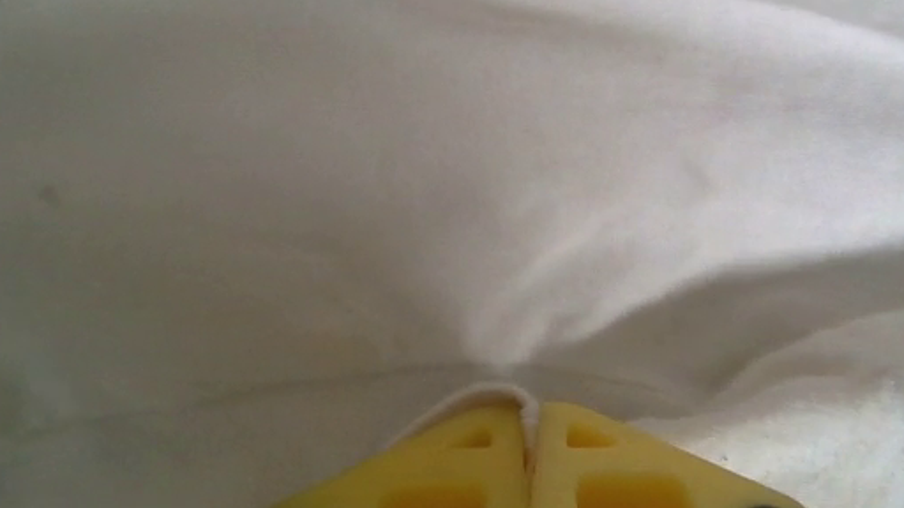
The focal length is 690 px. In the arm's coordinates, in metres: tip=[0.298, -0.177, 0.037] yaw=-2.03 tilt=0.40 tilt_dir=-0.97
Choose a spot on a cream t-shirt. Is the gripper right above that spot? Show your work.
Cream t-shirt: pixel (511, 113)
Where the gripper would land: (512, 398)
Gap right in the picture ≈ 0.001 m
Gap up in the picture ≈ 0.043 m
Picture right, in the arm's axes = (cos(yaw), sin(yaw)) = (cos(-2.03), sin(-2.03)) = (-0.443, -0.896)
Picture up, in the arm's axes = (-sin(yaw), cos(yaw)) = (0.896, -0.443)
Move = gap right × picture right + gap up × picture up = 0.001 × (-0.443, -0.896) + 0.043 × (0.896, -0.443) = (0.038, -0.020) m
Goal = tip + move = (0.298, -0.177) + (0.038, -0.020) = (0.336, -0.197) m
Length of the move = √(0.038² + (-0.020)²) = 0.043 m
Lined up (within 0.02 m)? 0.043 ≥ 0.02, so no
